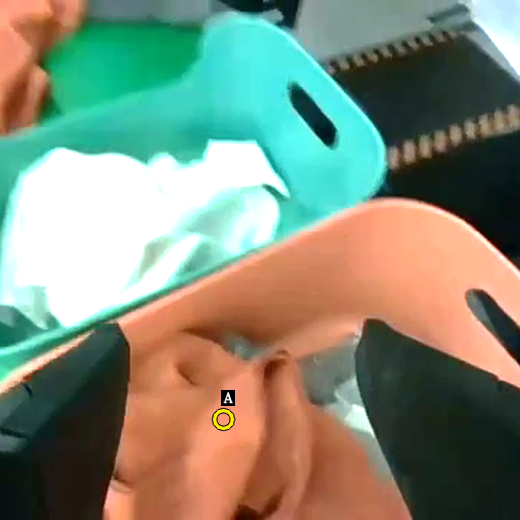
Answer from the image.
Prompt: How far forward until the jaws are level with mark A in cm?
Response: 6.5

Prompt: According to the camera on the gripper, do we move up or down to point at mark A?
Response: down

